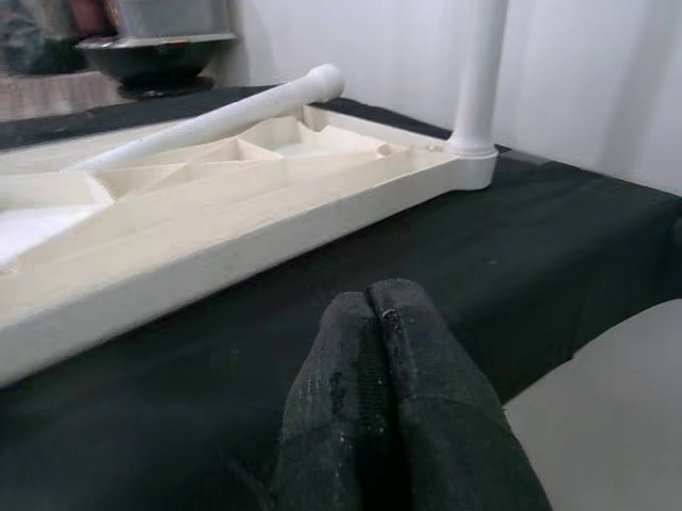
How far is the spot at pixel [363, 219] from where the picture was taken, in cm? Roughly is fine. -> Looking through the camera, the spot at pixel [363, 219] is about 37 centimeters away.
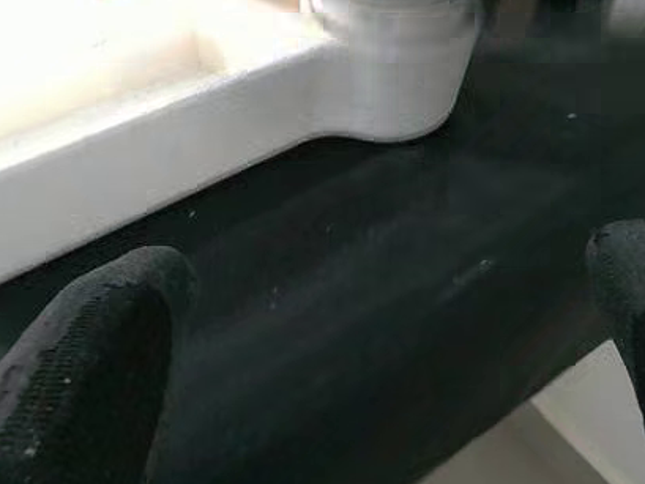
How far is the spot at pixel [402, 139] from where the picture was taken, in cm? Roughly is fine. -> Looking through the camera, the spot at pixel [402, 139] is about 23 centimeters away.
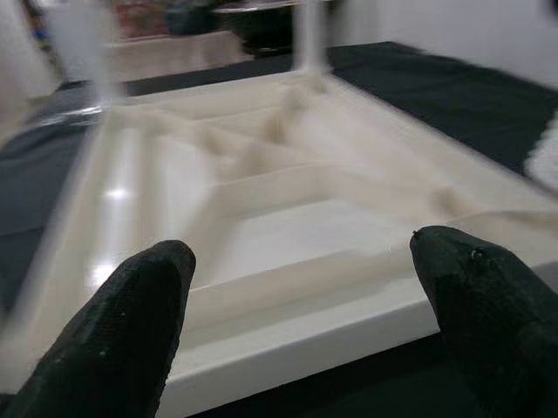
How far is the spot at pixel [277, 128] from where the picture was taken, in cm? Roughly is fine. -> Looking through the camera, the spot at pixel [277, 128] is about 40 centimeters away.
